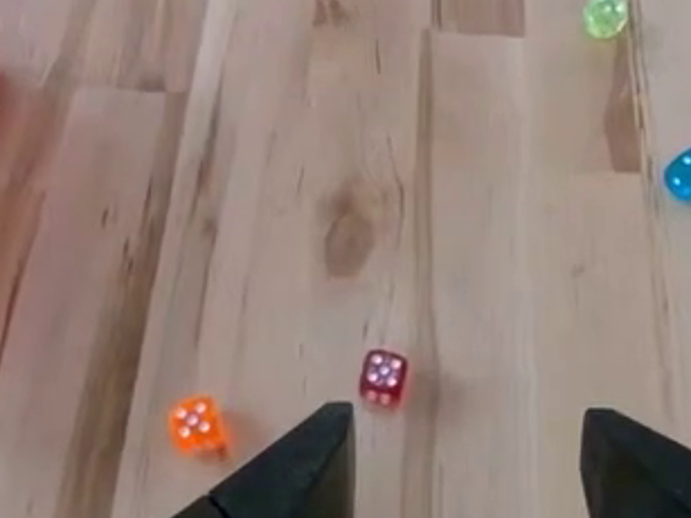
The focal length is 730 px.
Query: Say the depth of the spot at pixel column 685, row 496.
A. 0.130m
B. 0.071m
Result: B
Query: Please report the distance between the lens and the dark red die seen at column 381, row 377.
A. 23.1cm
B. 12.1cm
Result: A
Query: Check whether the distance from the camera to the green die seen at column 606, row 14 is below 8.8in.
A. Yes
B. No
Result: B
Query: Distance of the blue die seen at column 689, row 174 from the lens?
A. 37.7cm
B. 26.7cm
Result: B
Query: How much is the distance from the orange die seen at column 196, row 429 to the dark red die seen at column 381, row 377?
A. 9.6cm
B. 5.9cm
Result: B
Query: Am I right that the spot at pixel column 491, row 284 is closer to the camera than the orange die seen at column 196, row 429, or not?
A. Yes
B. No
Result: B
